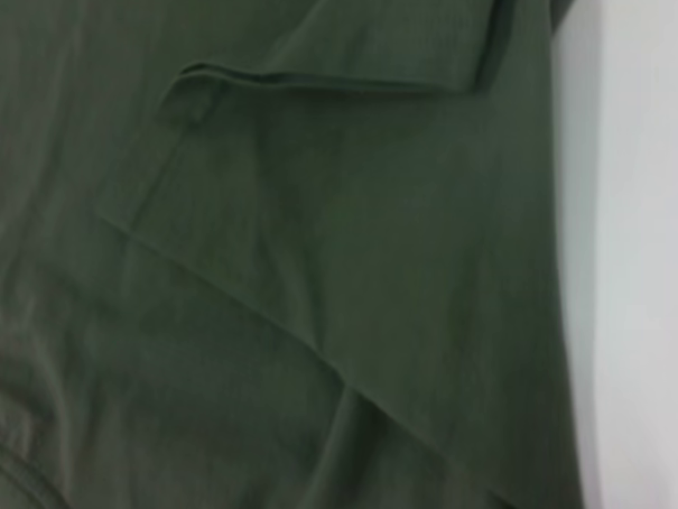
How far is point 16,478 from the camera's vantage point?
0.272 m

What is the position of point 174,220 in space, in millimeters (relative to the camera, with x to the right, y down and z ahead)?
(-65, -14, 270)

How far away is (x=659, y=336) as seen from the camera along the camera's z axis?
19.6cm

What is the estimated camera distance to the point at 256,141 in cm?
26.3

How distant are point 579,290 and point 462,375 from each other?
44mm

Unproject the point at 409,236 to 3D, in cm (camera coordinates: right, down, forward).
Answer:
(2.4, -0.6, 22.9)

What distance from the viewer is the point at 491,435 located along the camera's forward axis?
0.204 metres

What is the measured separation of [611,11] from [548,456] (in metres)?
0.141

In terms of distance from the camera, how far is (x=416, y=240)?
228 mm

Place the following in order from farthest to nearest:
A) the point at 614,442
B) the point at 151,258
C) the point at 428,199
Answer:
1. the point at 151,258
2. the point at 428,199
3. the point at 614,442

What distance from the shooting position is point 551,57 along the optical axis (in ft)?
0.715

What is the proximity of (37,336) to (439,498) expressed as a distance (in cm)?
17.7

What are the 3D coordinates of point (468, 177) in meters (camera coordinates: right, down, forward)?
(0.043, -0.025, 0.224)

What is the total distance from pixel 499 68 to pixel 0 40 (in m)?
0.246

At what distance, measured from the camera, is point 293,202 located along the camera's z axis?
251mm

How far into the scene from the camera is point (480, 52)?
0.218 metres

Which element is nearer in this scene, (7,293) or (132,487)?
(132,487)

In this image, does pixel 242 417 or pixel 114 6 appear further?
pixel 114 6

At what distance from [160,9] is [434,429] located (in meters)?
0.211

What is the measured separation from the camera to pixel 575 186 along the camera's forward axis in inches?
8.42

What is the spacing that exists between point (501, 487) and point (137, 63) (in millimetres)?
223

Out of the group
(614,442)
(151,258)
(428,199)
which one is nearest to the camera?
(614,442)

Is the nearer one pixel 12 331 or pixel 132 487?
pixel 132 487
